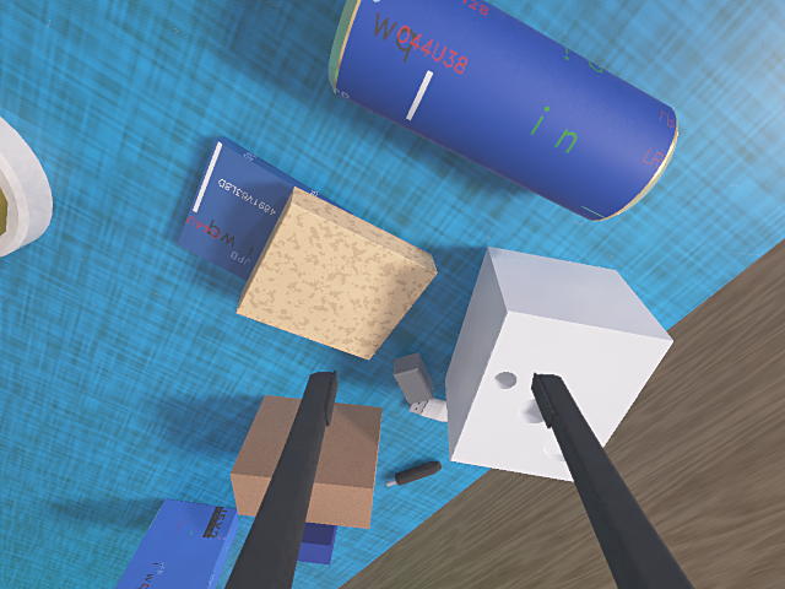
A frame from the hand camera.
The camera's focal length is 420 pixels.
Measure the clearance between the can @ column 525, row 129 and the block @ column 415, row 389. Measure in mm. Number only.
128
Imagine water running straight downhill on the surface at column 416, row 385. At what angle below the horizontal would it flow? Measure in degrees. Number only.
1
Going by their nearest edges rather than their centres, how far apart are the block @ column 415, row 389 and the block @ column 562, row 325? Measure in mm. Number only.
8
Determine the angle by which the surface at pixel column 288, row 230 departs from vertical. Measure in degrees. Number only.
79
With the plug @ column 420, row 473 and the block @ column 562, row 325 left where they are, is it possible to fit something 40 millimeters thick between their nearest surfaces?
yes
